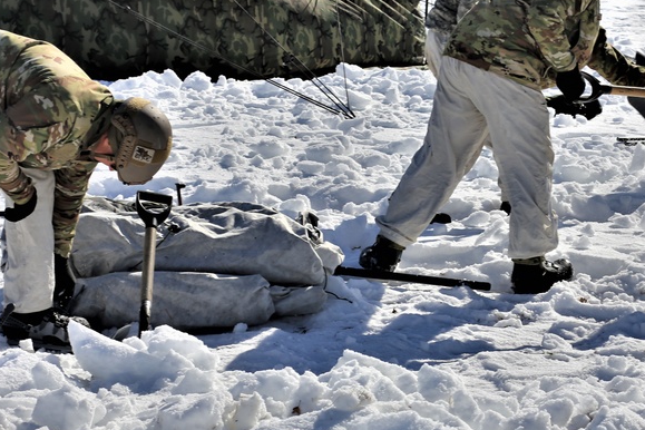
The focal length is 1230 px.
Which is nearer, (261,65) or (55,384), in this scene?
(55,384)

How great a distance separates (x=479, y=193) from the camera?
7080mm

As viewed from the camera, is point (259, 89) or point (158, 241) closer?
point (158, 241)

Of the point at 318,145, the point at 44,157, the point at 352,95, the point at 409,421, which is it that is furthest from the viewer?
the point at 352,95

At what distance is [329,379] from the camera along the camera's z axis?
4.19 m

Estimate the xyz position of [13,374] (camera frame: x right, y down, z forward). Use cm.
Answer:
(-100, 52, 412)

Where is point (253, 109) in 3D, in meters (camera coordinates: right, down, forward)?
(-0.52, -0.79, 9.24)

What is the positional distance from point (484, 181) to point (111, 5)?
13.2 feet

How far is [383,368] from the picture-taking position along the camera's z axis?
13.8 feet

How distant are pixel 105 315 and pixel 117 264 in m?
0.24

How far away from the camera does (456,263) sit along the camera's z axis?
19.8 ft

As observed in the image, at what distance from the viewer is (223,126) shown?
344 inches

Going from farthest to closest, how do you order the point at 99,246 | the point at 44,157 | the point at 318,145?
the point at 318,145 → the point at 99,246 → the point at 44,157

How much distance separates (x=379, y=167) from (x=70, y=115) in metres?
3.71

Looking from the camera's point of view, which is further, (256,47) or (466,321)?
(256,47)

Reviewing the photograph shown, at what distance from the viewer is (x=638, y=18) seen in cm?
1465

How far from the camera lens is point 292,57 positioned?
10.4 metres

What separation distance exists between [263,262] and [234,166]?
264cm

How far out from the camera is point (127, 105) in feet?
14.2

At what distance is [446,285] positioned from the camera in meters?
5.49

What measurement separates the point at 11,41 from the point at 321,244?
170cm

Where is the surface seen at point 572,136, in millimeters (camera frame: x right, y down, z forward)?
(1777, -558, 8676)

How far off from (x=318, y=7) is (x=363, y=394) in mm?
6921
